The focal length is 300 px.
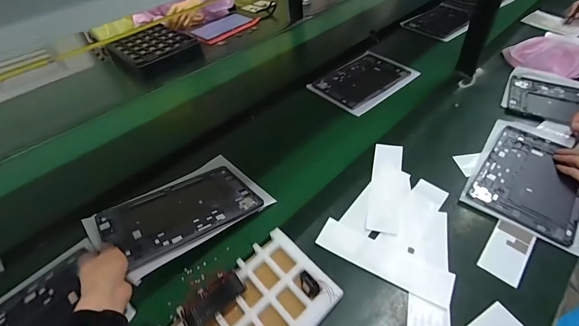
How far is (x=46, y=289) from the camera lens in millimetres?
517

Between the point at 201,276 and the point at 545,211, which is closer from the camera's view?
the point at 201,276

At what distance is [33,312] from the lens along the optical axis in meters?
0.495

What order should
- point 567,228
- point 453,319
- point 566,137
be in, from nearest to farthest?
point 453,319
point 567,228
point 566,137

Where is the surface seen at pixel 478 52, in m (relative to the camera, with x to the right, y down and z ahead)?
(0.484, -0.283, 0.747)

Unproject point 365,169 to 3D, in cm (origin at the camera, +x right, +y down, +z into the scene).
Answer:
(16.2, 1.4, 63.7)

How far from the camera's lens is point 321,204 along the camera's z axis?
586 millimetres

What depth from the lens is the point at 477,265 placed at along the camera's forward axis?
1.582 ft

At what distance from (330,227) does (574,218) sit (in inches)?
16.53

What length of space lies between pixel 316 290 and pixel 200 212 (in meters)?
0.243

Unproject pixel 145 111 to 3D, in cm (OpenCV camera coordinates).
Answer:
(-58.3, -21.1, 122.6)

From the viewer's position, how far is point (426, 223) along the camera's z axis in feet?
1.770

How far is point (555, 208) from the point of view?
0.521 meters

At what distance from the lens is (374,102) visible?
2.493 ft

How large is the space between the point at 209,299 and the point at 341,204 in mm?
278

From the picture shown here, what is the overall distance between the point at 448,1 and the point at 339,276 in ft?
3.920

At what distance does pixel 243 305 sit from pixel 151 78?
0.814 metres

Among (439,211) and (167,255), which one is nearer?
(167,255)

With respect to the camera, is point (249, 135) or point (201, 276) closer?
point (201, 276)

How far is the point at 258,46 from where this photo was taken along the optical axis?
111.0 centimetres

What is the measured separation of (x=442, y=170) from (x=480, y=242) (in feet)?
0.505

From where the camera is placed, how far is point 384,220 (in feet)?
1.798

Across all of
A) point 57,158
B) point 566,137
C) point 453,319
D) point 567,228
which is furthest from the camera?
point 57,158
